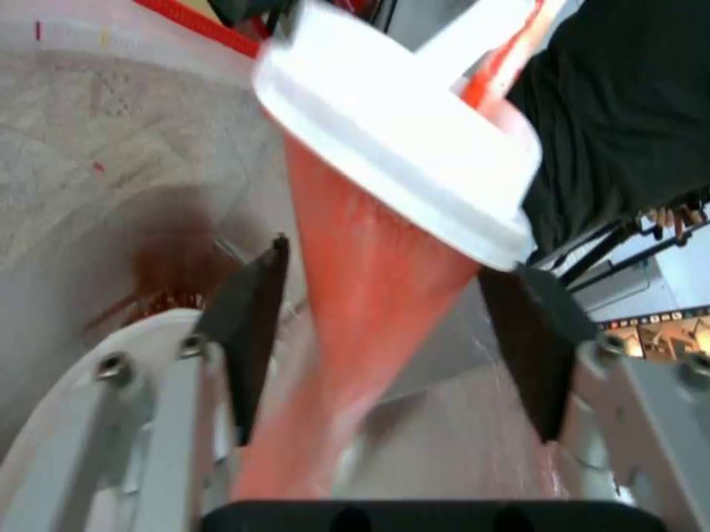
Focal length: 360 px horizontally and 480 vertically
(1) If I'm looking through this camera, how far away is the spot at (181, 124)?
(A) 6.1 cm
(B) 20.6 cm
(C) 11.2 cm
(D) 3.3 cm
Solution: B
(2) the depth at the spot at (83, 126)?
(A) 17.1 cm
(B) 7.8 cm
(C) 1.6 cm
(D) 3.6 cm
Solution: A
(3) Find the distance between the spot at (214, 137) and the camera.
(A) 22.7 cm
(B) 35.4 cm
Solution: A
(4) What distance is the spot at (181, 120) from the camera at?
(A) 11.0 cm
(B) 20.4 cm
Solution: B
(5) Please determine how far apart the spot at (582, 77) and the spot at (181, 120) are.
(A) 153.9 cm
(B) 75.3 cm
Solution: B
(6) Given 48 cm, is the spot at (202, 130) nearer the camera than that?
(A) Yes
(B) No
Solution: A
